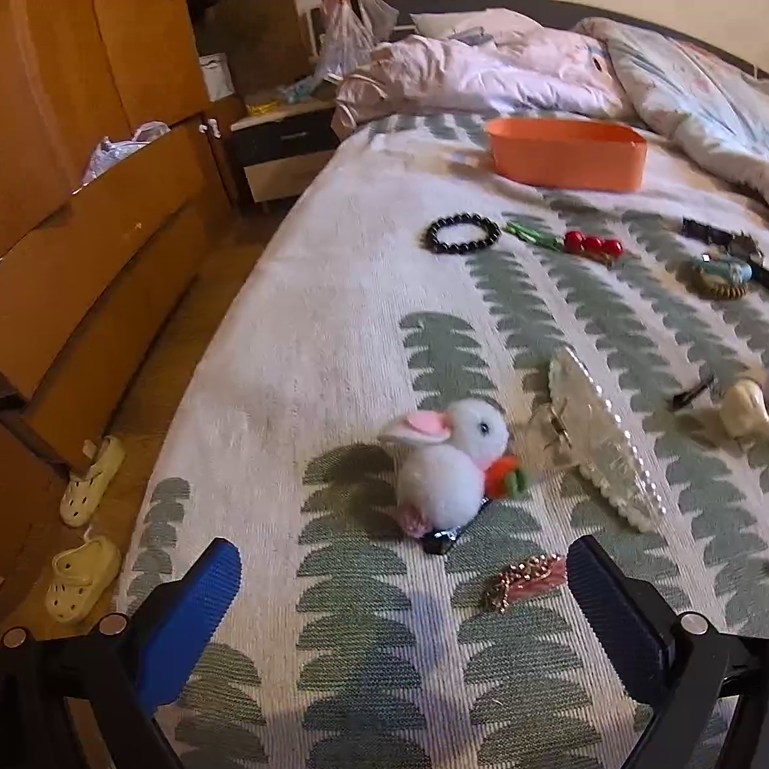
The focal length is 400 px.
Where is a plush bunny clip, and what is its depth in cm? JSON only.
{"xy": [459, 464], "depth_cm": 15.3}
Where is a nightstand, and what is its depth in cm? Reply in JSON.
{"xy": [281, 148], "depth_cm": 119.4}
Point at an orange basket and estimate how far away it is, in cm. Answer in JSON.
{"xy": [535, 152], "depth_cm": 35.5}
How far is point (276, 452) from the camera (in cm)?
20.7
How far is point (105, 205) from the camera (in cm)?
57.3
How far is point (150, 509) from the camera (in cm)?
21.4
